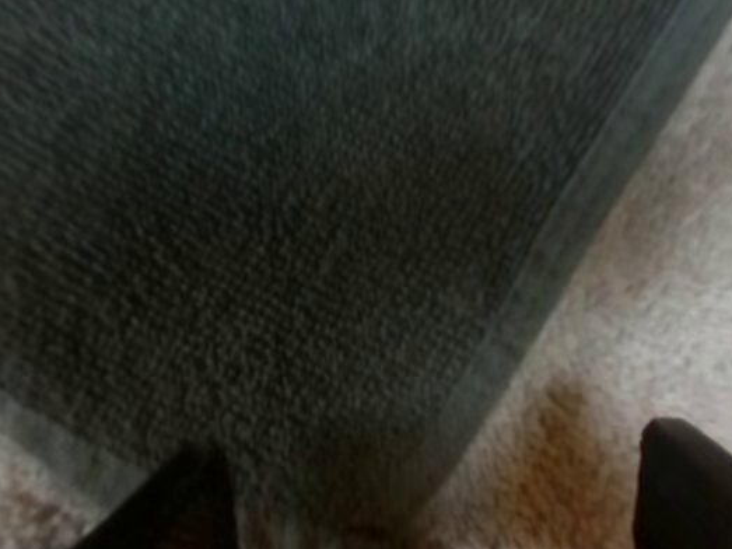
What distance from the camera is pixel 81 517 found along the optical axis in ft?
0.429

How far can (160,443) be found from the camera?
0.422ft

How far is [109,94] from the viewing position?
0.132m

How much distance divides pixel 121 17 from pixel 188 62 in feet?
0.039

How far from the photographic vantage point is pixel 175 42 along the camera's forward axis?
0.436 feet

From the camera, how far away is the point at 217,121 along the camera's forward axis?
133 mm

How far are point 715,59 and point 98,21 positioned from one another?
100 millimetres

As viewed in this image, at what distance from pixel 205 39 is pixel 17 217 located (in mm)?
39

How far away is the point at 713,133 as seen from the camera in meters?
0.142

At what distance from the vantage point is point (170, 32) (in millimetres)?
133

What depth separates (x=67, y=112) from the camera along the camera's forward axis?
13.2 centimetres

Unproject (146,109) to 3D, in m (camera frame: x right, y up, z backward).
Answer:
(-0.033, 0.025, -0.132)

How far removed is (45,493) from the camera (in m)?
0.132

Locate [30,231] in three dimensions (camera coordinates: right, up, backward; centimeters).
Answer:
(-5.0, 0.6, -13.0)

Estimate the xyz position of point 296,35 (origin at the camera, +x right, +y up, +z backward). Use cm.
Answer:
(-1.1, 3.7, -13.4)
